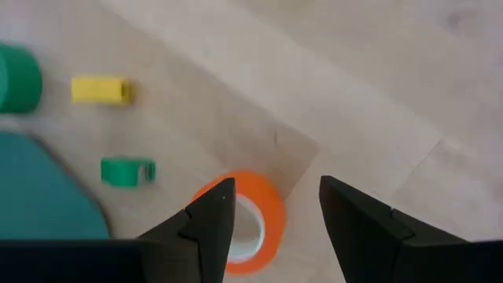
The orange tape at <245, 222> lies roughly 0.081m from the fingertips.
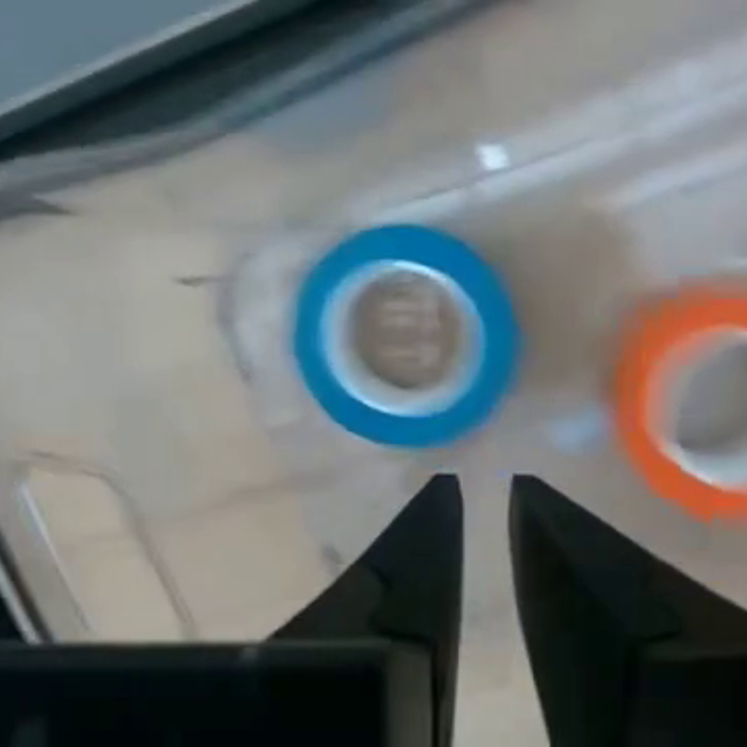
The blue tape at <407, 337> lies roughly 0.105m from the fingertips.
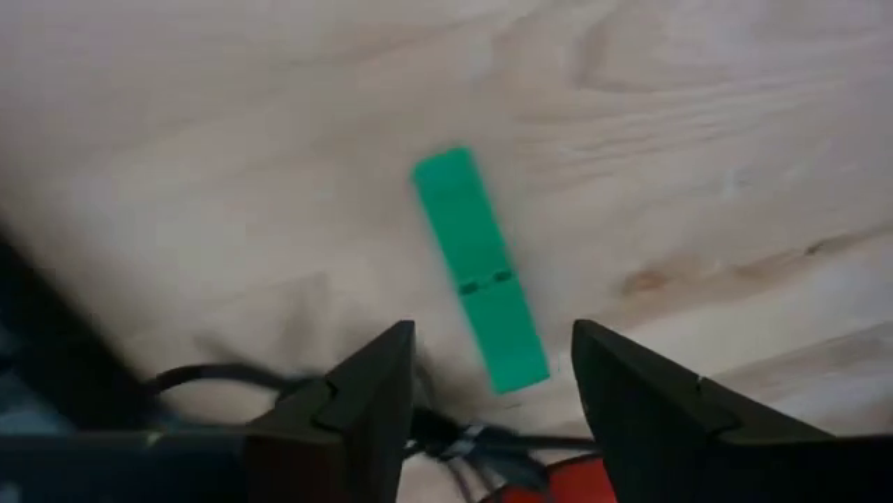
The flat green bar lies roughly 0.027m from the fingertips.
